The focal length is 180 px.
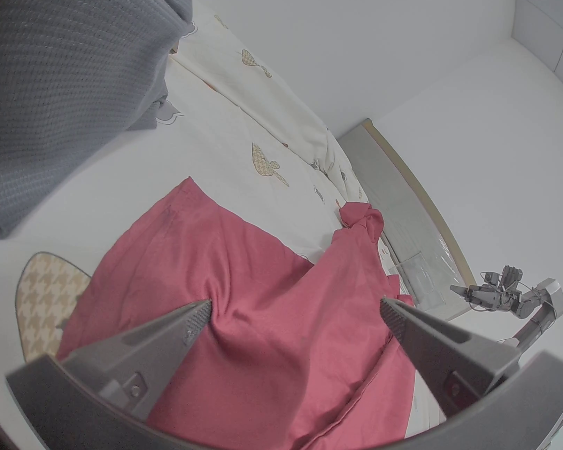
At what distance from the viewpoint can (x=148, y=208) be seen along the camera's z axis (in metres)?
0.091

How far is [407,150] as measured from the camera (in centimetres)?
108.3

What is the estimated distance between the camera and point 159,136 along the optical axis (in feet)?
0.394

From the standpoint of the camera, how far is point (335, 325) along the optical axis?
0.159 metres

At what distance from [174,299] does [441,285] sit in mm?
1275

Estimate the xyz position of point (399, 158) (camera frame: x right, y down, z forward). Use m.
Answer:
(0.822, -0.462, 1.056)

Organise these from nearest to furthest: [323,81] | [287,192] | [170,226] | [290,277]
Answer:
[170,226] → [290,277] → [287,192] → [323,81]

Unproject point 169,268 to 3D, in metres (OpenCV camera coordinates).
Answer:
(-0.055, 0.022, 0.079)

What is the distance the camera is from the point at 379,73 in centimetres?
79.9

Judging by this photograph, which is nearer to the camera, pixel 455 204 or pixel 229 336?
pixel 229 336

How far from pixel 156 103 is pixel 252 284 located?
6.54 inches

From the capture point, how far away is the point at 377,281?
35.6 cm

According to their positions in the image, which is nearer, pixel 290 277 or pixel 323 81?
pixel 290 277

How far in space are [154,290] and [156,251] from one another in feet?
0.067

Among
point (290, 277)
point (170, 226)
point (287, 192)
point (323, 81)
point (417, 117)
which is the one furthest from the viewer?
point (417, 117)

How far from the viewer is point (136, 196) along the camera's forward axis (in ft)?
0.290

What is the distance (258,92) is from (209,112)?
177mm

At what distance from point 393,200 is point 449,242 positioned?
45.6cm

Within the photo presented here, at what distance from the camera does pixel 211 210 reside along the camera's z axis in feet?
0.401

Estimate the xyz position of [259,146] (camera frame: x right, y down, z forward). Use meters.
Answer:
(-0.037, -0.125, 0.272)

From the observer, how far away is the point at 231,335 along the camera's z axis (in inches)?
3.20

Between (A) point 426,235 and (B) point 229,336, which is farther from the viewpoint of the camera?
(A) point 426,235

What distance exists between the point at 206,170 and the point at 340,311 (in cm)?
19.3
